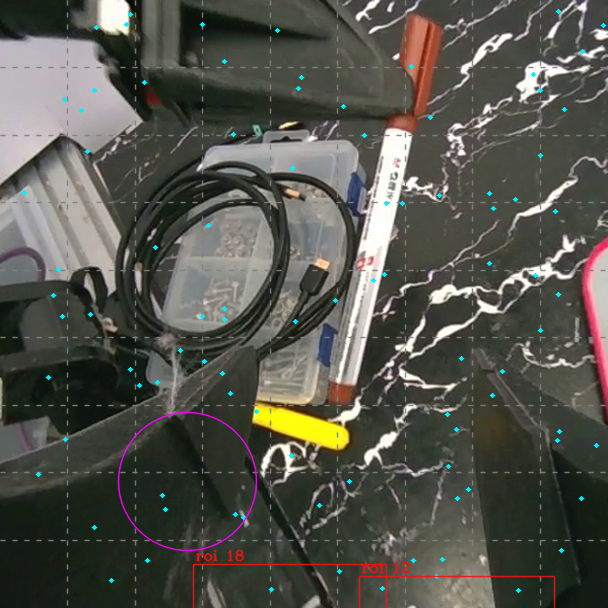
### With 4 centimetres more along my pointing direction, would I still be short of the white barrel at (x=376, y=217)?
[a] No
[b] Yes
[b]

